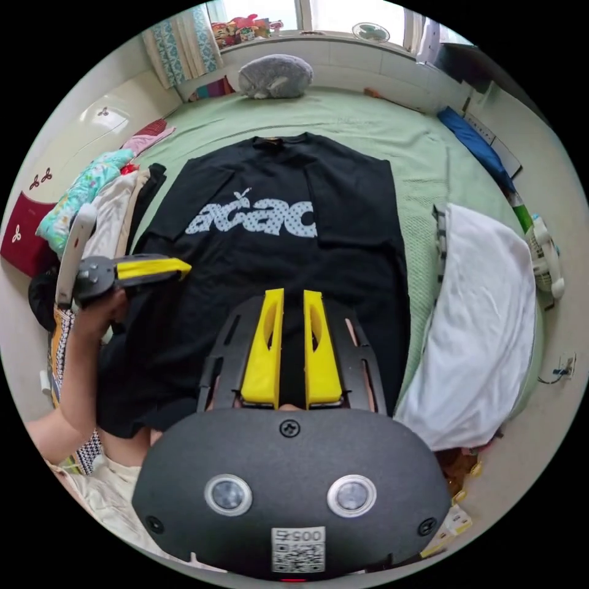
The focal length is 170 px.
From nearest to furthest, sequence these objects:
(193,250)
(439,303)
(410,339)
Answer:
1. (439,303)
2. (410,339)
3. (193,250)

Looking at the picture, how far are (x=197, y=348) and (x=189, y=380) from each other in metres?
0.062

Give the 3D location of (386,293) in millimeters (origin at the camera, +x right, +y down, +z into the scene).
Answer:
(142, -6, 237)

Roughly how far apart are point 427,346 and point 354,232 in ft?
0.677

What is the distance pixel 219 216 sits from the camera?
0.309 meters

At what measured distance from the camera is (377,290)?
239 millimetres

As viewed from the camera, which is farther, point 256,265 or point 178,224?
point 178,224

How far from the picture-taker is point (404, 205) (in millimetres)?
275

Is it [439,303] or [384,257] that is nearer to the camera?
[439,303]

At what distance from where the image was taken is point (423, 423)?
0.149 metres

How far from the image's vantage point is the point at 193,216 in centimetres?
31.7

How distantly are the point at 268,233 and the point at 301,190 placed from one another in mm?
119

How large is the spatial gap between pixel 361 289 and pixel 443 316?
0.125 m

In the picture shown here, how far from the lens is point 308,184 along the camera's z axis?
30.5 centimetres

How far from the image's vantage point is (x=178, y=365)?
0.242 metres

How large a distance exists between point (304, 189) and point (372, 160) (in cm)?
20.1

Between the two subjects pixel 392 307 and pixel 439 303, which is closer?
pixel 439 303

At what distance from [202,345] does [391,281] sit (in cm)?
31.2

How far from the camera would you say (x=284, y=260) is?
10.54 inches

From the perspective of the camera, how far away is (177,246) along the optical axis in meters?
0.302

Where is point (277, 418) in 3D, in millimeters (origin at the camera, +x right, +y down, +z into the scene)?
(-5, 39, 47)

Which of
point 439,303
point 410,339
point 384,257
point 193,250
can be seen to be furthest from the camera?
point 193,250

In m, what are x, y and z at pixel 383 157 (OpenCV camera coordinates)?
(0.239, -0.366, 0.324)
